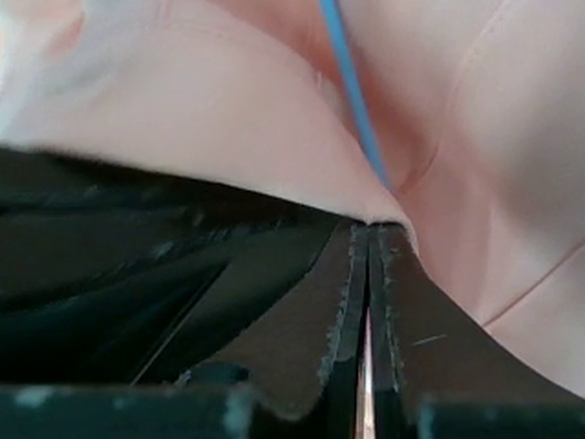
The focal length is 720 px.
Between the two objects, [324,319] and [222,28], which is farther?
[222,28]

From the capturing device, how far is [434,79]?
169 millimetres

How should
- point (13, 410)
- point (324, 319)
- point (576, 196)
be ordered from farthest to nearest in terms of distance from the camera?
point (576, 196) > point (324, 319) > point (13, 410)

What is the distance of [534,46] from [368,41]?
0.046m

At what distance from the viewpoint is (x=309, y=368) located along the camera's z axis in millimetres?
76

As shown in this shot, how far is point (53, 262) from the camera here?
5.01 inches

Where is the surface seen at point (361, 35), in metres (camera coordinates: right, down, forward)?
(0.018, -0.047, 0.180)

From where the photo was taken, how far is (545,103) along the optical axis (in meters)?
0.147

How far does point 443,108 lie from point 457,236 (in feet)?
0.103

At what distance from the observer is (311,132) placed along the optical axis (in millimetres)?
169

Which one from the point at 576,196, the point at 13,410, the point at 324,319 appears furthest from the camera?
the point at 576,196

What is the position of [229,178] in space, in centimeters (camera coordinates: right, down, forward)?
(-1.4, -0.9, 16.0)

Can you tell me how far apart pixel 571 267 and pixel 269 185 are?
6.9 cm

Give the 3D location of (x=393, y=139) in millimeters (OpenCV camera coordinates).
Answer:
(26, -20, 182)

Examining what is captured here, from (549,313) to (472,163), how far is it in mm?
39

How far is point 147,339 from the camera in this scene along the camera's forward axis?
14.0cm

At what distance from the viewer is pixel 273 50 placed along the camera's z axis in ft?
0.595

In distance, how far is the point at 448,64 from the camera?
16.5cm

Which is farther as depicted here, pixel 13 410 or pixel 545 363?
pixel 545 363

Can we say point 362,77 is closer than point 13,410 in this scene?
No

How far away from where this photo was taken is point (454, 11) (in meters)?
0.160
